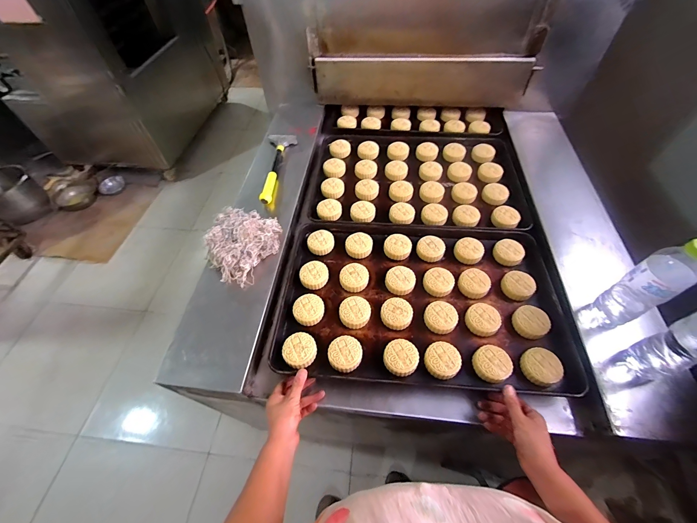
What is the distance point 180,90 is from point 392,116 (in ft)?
6.585

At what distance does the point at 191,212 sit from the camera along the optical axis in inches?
85.03

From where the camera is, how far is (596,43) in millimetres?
917

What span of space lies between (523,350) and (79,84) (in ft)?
8.418

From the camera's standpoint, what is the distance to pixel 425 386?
0.594 meters

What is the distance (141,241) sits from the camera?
189.4 centimetres

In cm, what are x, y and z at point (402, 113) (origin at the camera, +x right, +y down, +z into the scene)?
(19.7, -54.2, 110.4)

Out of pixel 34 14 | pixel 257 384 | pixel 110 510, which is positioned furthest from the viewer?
pixel 34 14

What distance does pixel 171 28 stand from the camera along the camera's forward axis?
6.836 feet

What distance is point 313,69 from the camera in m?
1.004

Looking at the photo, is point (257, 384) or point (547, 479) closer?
point (547, 479)

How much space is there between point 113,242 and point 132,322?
680 mm

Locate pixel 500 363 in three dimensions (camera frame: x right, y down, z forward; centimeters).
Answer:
(29.1, 19.5, 57.4)

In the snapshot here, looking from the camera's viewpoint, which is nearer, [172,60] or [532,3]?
[532,3]

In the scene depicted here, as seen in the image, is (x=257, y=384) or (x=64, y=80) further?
(x=64, y=80)

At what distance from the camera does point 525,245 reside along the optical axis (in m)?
0.748

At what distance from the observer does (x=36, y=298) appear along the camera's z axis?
1774 millimetres

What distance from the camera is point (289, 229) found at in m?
0.793

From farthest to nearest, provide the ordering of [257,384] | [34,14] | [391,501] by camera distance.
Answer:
1. [34,14]
2. [257,384]
3. [391,501]

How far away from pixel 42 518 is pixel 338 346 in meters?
1.496

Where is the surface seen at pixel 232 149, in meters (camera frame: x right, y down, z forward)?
(-0.944, -0.913, 2.439)

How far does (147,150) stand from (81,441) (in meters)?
1.739

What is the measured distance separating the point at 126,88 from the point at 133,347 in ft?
4.993
